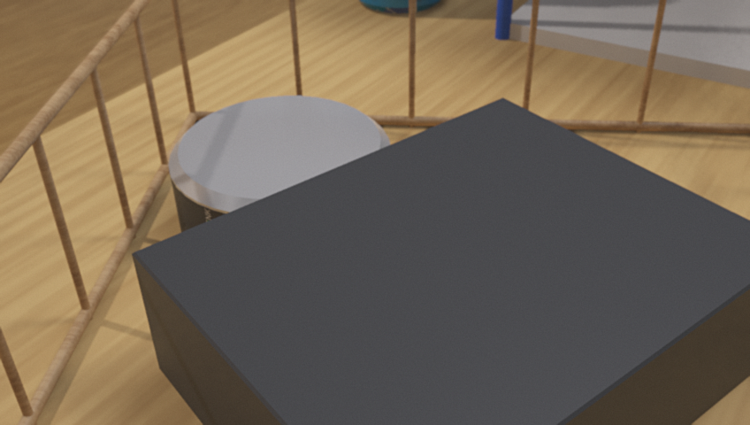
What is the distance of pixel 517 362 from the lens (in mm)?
198

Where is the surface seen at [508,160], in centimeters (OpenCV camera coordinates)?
(4.4, -1.7, 27.3)

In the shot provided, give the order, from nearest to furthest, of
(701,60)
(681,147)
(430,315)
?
(430,315), (681,147), (701,60)

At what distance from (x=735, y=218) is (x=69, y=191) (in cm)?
26.2

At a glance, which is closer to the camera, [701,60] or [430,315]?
[430,315]

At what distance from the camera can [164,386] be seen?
25.9 cm

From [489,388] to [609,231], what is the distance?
74mm

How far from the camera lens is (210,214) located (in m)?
0.287

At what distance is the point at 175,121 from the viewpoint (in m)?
0.400

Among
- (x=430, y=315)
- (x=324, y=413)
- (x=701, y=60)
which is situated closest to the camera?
(x=324, y=413)

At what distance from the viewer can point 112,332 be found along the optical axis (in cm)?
28.0

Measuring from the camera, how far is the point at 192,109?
1.295 ft

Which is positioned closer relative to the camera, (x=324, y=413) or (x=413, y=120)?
(x=324, y=413)

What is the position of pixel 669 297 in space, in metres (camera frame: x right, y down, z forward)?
(0.078, 0.022, 0.216)

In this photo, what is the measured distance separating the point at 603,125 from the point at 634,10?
0.440 ft

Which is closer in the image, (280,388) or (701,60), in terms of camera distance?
(280,388)

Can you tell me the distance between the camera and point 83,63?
27.5 cm

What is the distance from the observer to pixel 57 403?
10.01 inches

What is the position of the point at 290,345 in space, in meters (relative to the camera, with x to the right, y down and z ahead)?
(-0.021, 0.033, 0.204)

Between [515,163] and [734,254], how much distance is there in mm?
74

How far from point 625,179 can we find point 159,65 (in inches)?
88.39

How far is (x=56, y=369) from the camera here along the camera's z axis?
25.9 cm

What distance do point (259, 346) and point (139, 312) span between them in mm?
99
